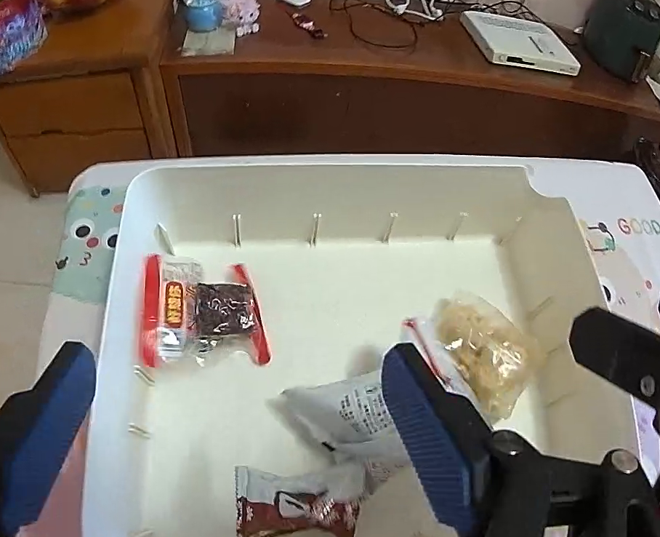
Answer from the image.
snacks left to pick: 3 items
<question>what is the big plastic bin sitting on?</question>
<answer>it's sitting on a light table top with cartoon faces printed on it.</answer>
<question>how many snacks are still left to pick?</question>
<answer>there are 3 items left to pick.</answer>
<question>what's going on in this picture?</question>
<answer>a gripper with dark blue pads is held over a shallow bin with a few wrapped snacks in it, with wooden furniture in the background.</answer>
<question>Tell which is farther away: the white pack at x=346, y=412 or the wooden cabinet at x=381, y=89.</question>
<answer>wooden cabinet</answer>
<question>Tell me which of the red-edged dark snack pack at x=206, y=313 and the brown-and-white wrapper at x=295, y=511 is more distant from the lens.</question>
<answer>red-edged dark snack pack</answer>
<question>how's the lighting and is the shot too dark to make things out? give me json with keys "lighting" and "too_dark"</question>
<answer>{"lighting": "soft indoor light", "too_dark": false}</answer>
